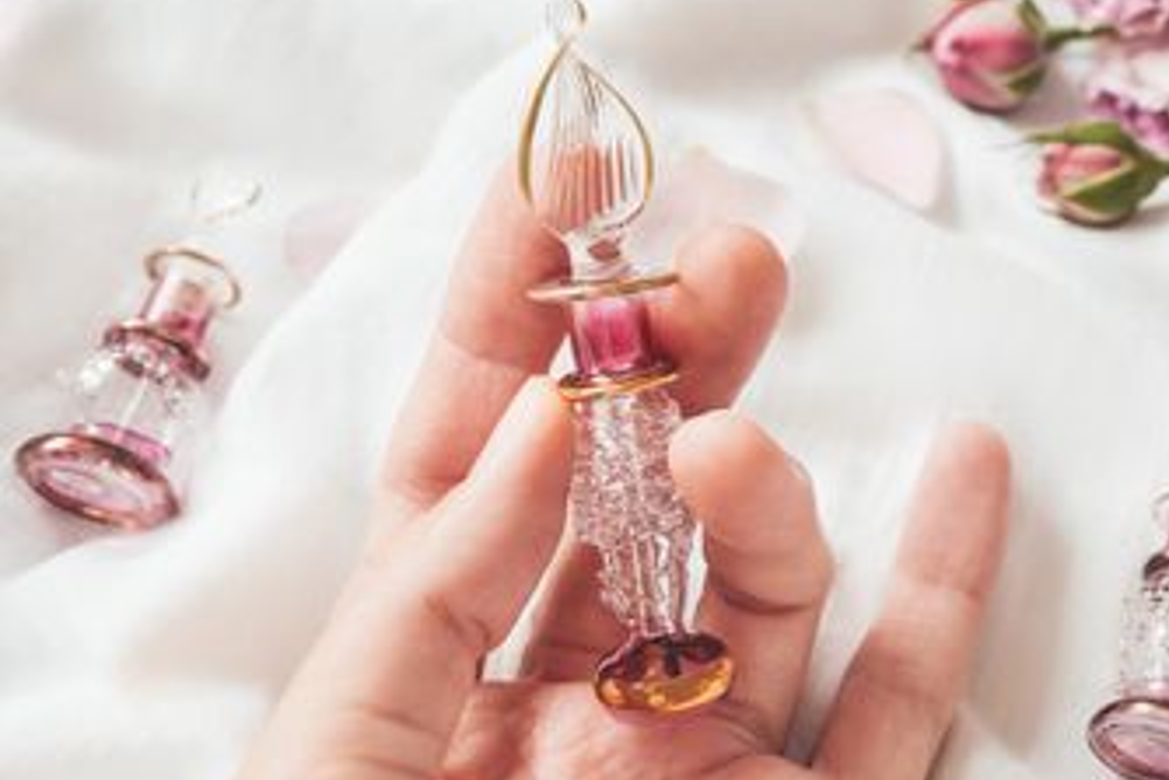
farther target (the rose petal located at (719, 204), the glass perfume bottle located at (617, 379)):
rose petal
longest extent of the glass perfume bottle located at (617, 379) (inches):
3.8
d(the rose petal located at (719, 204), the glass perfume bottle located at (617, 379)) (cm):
11.7
